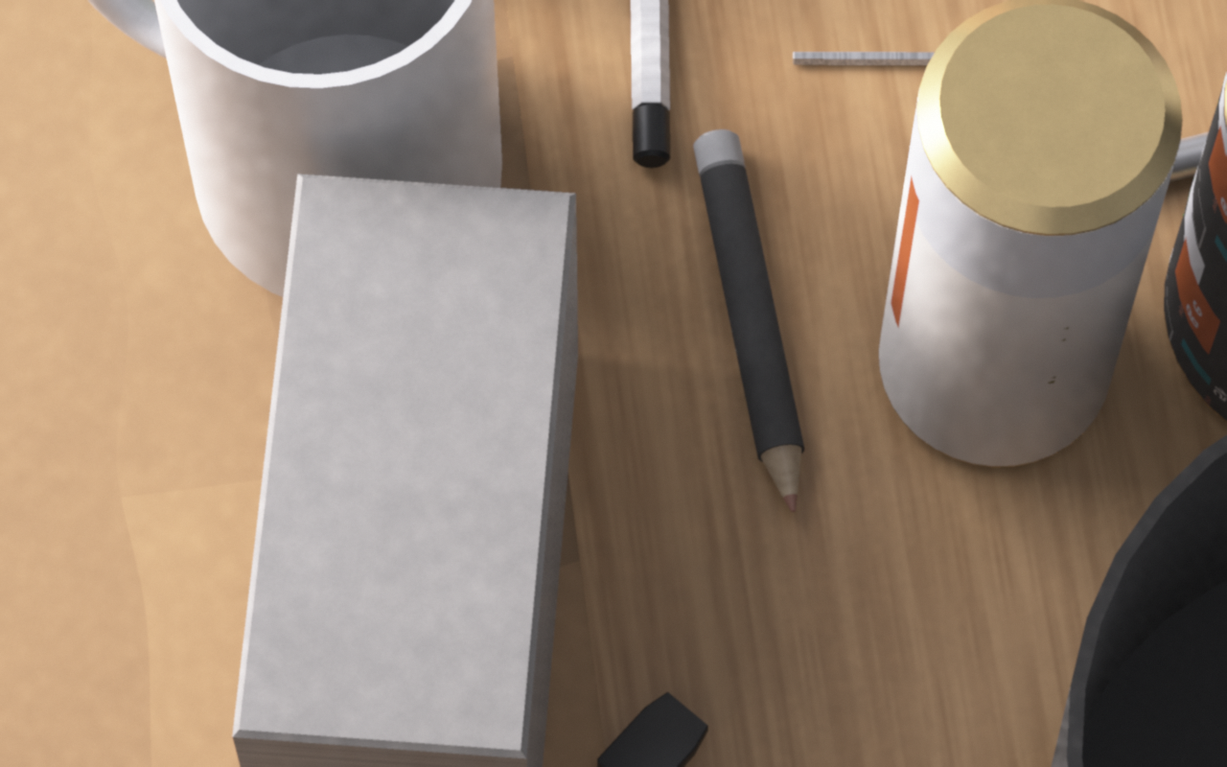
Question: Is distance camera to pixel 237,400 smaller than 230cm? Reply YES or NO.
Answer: YES.

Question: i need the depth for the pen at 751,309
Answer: 95.0cm.

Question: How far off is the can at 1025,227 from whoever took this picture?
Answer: 82.6cm.

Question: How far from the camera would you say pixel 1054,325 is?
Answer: 86.9cm.

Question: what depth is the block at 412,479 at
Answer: 85.0cm.

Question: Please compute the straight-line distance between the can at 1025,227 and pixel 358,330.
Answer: 14.1cm.

